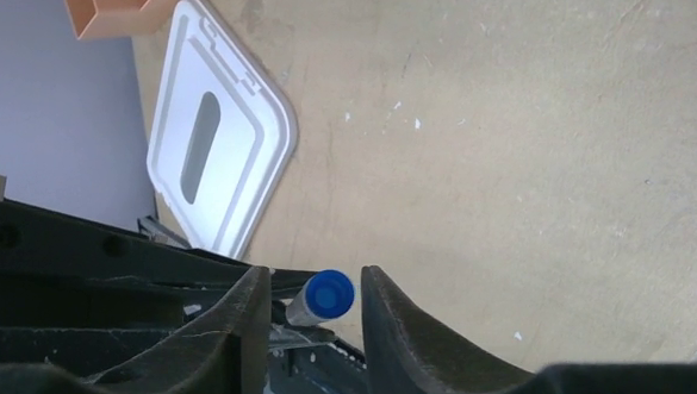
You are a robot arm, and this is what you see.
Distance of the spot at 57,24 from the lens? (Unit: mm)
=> Around 666 millimeters.
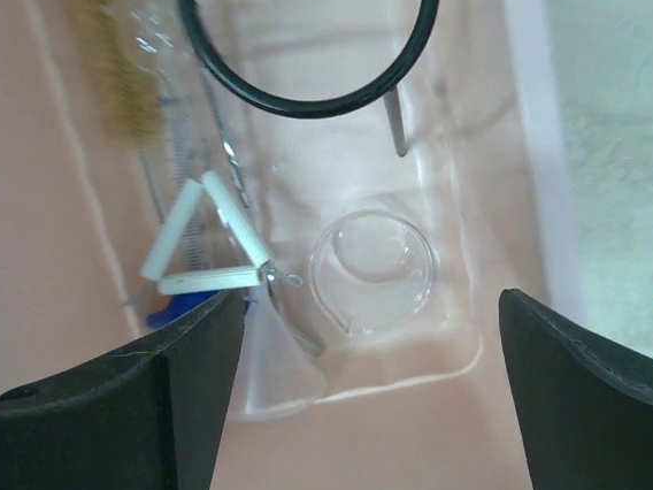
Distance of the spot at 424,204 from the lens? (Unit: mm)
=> Around 285 millimeters.
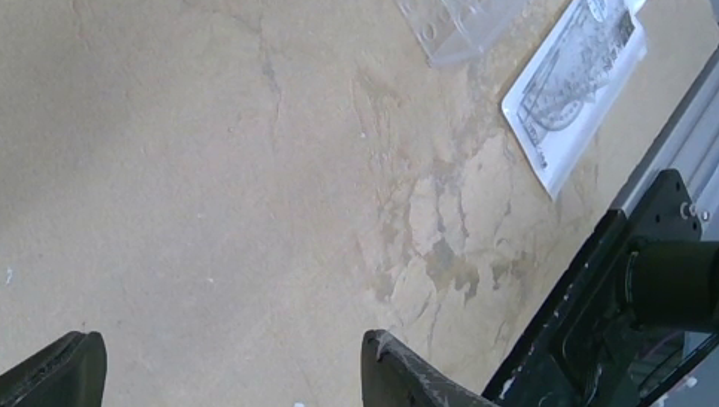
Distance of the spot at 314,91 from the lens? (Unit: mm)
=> Around 327 millimeters.
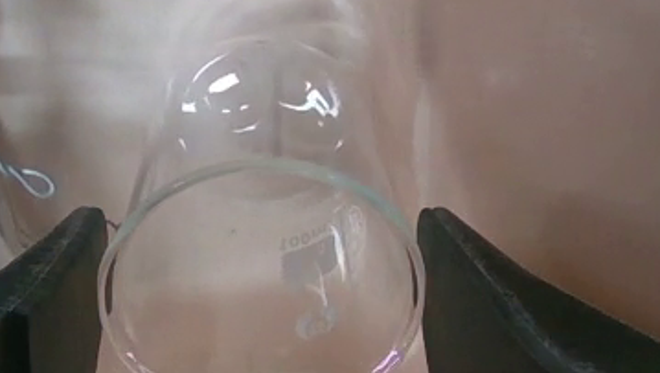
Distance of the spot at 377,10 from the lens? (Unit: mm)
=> Around 214 millimeters.
